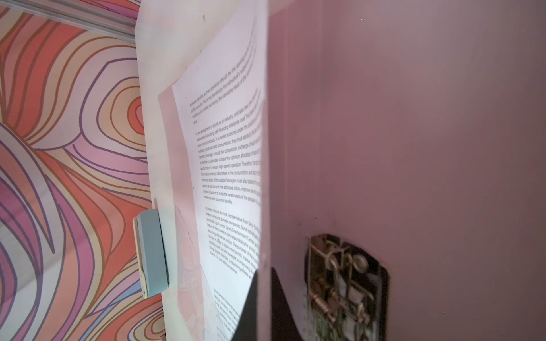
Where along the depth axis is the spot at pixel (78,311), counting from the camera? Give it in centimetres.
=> About 40.9 centimetres
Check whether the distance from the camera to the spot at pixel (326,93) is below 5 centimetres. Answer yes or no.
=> No
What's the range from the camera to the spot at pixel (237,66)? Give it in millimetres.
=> About 128 millimetres
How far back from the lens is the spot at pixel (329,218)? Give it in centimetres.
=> About 9.0 centimetres
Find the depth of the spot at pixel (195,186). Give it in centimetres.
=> About 21.1 centimetres
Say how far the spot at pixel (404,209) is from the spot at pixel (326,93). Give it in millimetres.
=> About 53 millimetres
